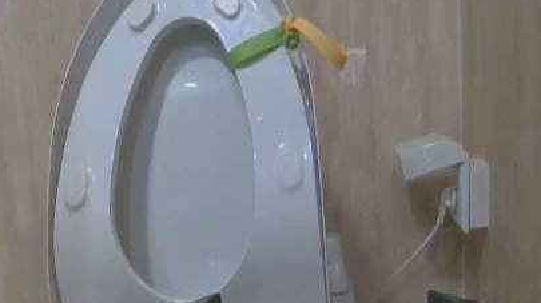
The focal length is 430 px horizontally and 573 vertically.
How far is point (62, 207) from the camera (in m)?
0.59
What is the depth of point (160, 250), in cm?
64.3
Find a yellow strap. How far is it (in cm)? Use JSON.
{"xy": [315, 36], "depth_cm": 57.3}
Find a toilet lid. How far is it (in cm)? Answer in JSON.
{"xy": [186, 192], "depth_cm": 64.8}
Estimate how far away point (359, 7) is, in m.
0.90
